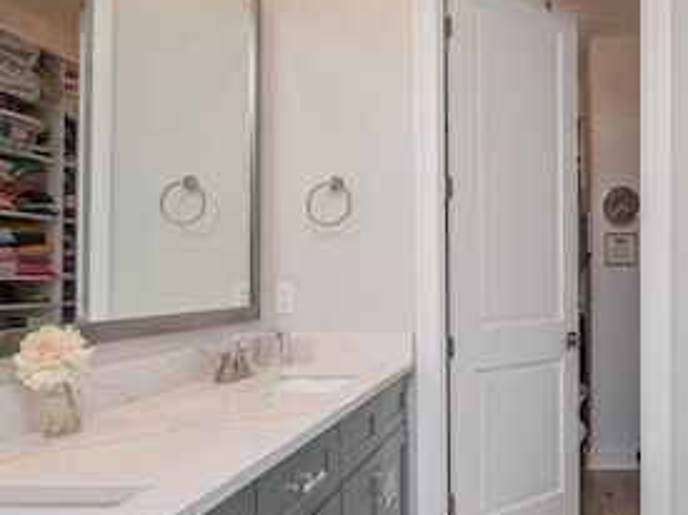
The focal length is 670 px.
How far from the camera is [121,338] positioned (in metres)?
1.82

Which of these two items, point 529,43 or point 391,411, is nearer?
point 391,411

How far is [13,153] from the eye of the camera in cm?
150

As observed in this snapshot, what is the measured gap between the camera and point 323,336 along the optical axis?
246 cm

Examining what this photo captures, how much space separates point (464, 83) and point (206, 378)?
1.33m

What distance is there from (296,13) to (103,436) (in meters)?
1.63

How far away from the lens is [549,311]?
8.57 feet

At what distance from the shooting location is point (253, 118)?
243 cm

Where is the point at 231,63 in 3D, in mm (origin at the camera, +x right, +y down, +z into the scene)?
(-328, -624, 2323)

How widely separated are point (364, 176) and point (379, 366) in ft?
2.21

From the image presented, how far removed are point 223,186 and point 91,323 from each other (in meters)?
0.69

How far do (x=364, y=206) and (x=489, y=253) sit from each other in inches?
19.4

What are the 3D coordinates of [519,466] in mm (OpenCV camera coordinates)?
(693, 827, 2537)

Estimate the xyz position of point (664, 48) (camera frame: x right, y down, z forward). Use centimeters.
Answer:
(110, -73, 211)

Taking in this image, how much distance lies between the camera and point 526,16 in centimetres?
259

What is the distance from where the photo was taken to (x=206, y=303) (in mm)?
2179

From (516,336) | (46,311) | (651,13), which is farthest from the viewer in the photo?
(516,336)

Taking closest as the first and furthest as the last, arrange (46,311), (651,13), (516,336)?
(46,311) < (651,13) < (516,336)

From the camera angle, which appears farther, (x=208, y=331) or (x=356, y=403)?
(x=208, y=331)

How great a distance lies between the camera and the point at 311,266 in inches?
97.9

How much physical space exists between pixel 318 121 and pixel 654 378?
149cm

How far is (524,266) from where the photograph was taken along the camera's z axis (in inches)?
100

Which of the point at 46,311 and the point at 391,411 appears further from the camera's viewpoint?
the point at 391,411
